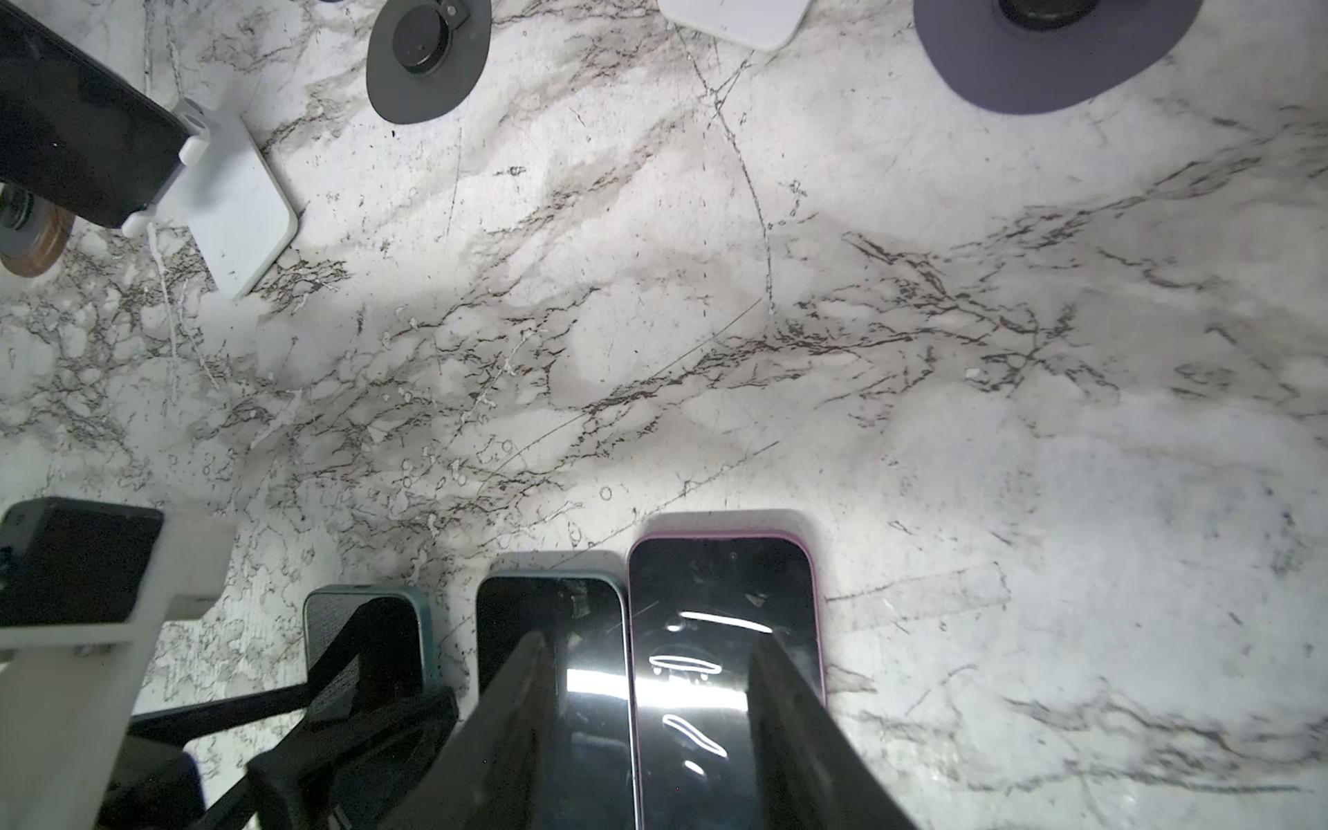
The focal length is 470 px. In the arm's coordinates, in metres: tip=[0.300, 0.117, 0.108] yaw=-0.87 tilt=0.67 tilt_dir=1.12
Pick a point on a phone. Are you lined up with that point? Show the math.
Phone: pixel (716, 592)
Where the gripper would land if lowered vertically: (709, 573)
Offset right in the image ≈ 0.002 m
Offset up in the image ≈ -0.007 m
Image right, in the arm's axes = (cos(yaw), sin(yaw)) = (cos(-0.87), sin(-0.87)) = (0.645, -0.764)
Image up, in the arm's axes = (-sin(yaw), cos(yaw)) = (0.764, 0.645)
Move = offset right * image right + offset up * image up = 0.002 * (0.645, -0.764) + (-0.007) * (0.764, 0.645) = (-0.004, -0.006) m
Target = tip + move = (0.300, 0.117) + (-0.004, -0.006) = (0.296, 0.111) m
Length of the move = sqrt((-0.004)^2 + (-0.006)^2) = 0.007 m
Lined up (within 0.02 m)? 0.007 < 0.02, so yes
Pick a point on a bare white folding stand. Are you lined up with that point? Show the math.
Bare white folding stand: pixel (763, 27)
Where the gripper would land if lowered vertically: (709, 573)
Offset right in the image ≈ 0.027 m
Offset up in the image ≈ 0.205 m
Image right, in the arm's axes = (cos(yaw), sin(yaw)) = (cos(-0.87), sin(-0.87)) = (0.645, -0.764)
Image up, in the arm's axes = (-sin(yaw), cos(yaw)) = (0.764, 0.645)
Move = offset right * image right + offset up * image up = 0.027 * (0.645, -0.764) + 0.205 * (0.764, 0.645) = (0.174, 0.112) m
Target = tip + move = (0.300, 0.117) + (0.174, 0.112) = (0.474, 0.229) m
Length of the move = sqrt(0.174^2 + 0.112^2) = 0.207 m
Lined up (within 0.02 m)? 0.207 >= 0.02, so no
